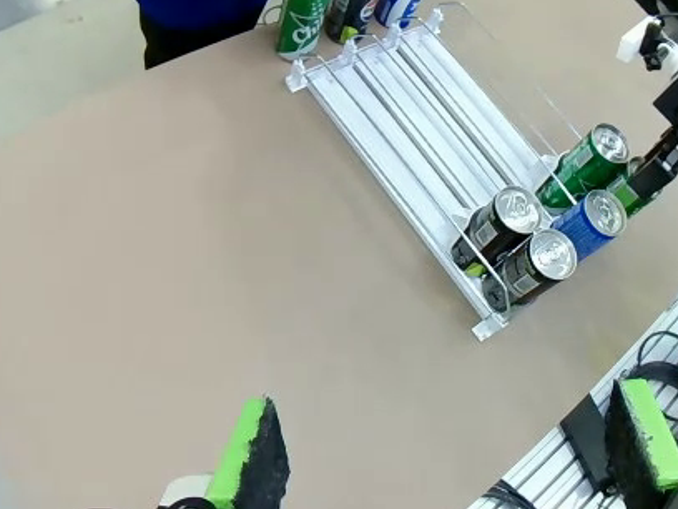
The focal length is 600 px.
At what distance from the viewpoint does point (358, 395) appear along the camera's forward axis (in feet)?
1.903

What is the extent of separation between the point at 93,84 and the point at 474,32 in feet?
4.106

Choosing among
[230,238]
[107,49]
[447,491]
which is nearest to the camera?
[447,491]

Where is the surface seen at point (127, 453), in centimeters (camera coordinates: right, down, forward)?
(-19.7, 18.1, 51.1)

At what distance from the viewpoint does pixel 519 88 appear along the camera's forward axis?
2.579 ft

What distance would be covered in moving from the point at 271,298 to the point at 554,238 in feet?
0.926

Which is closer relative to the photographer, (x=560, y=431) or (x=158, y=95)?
(x=158, y=95)

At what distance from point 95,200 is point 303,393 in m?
0.290

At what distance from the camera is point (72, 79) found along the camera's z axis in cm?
162.3

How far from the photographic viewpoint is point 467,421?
59.2 cm

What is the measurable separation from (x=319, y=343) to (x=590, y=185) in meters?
0.341

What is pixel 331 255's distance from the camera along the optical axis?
0.631 m

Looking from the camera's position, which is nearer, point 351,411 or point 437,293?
point 351,411

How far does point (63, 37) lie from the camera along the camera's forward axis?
65.84 inches

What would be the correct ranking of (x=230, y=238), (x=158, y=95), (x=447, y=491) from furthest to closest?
1. (x=158, y=95)
2. (x=230, y=238)
3. (x=447, y=491)

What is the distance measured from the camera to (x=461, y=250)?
2.061 ft

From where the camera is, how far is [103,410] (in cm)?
52.1

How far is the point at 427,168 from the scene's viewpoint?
68.8cm

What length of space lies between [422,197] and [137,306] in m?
0.331

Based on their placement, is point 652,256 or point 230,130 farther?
point 652,256

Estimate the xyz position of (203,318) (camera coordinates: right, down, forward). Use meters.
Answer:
(-0.132, 0.062, 0.575)

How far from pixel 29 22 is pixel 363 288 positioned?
1655 mm

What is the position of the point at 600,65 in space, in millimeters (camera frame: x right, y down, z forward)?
(409, -299, 854)
